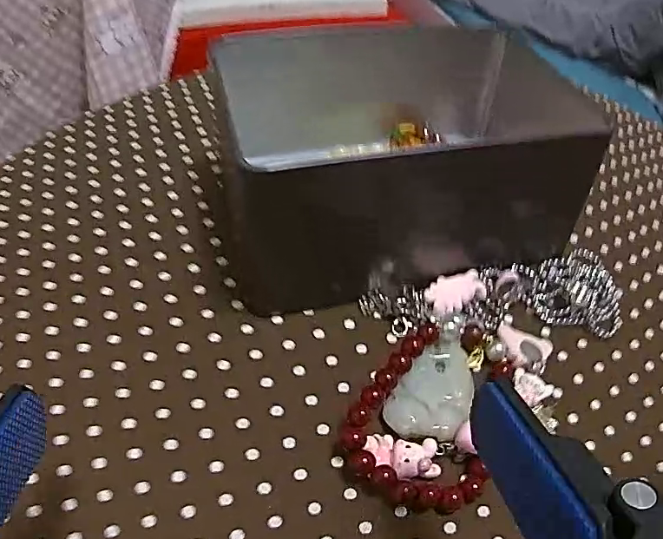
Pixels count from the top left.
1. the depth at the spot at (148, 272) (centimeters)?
Looks like 20.4 centimeters.
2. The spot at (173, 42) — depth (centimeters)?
Approximately 119.6 centimeters.
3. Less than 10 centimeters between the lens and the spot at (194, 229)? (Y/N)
N.
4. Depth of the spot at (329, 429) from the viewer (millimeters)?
Estimated at 166 millimeters.
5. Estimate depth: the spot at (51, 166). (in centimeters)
24.7 centimeters, roughly.
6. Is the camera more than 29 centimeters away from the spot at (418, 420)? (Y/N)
N.
